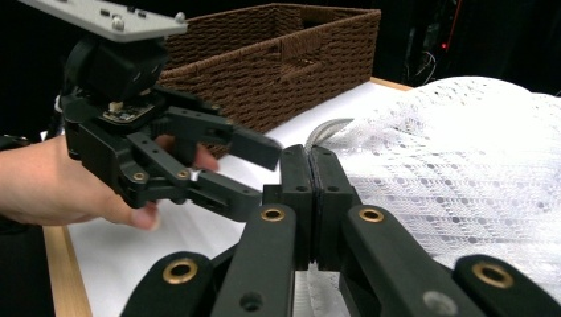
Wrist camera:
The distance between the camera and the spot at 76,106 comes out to seventeen centimetres.
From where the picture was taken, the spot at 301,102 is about forty-three centimetres away.
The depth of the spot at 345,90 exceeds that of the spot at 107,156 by thirty-four centimetres.
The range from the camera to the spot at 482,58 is one hundred forty-five centimetres.
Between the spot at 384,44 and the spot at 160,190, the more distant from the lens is the spot at 384,44.
